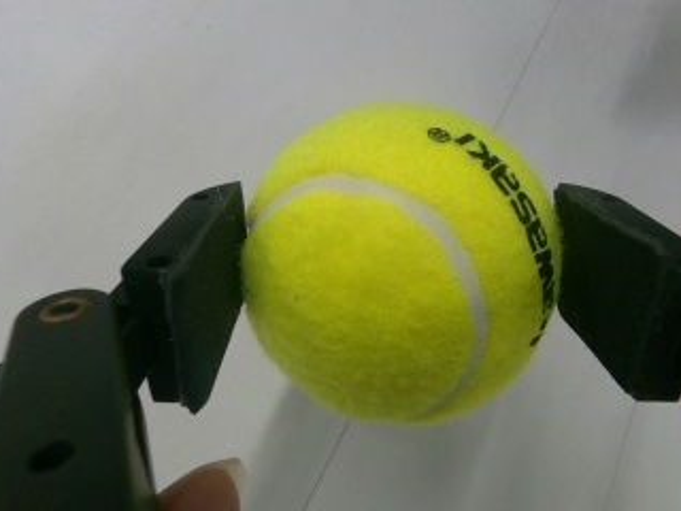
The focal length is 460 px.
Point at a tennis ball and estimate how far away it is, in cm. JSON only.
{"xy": [401, 250], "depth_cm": 8.2}
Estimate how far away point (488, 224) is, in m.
0.084
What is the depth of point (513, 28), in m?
0.231
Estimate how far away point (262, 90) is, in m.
0.203
